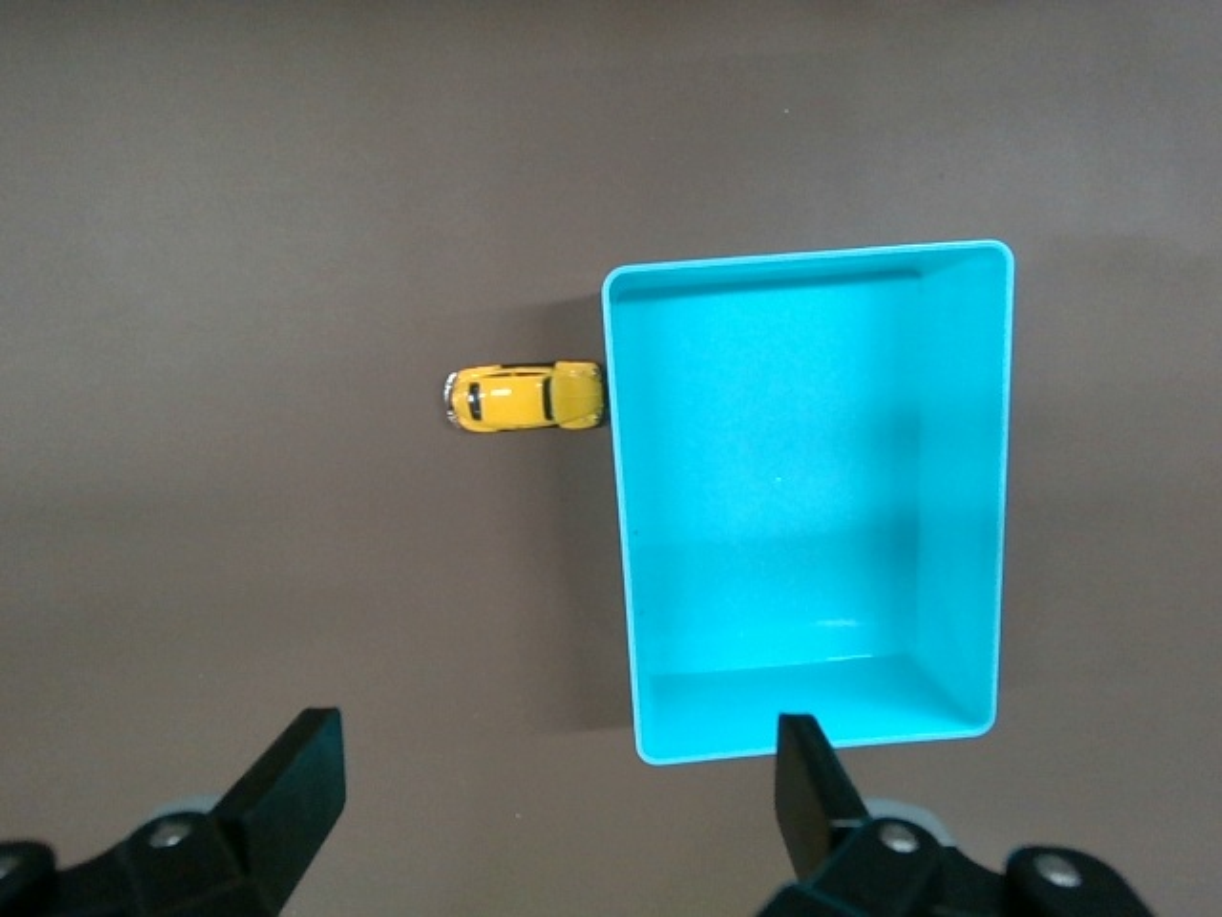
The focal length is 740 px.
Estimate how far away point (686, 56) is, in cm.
49.3
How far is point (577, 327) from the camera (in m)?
0.527
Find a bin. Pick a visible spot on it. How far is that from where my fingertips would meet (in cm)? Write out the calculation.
Where the fingertips would meet: pixel (566, 730), depth ≈ 16.4 cm
Bin: pixel (810, 497), depth ≈ 55.1 cm
Ahead = object depth − fingertip depth = 55.1 − 16.4 = 38.7 cm
Right of the fingertips ≈ 15.6 cm
Down from the fingertips ≈ -3.3 cm
Straight-line distance = √(ahead² + right² + down²) = √(38.7² + 15.6² + (-3.3)²) = 41.9 cm
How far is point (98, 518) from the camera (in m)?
0.542
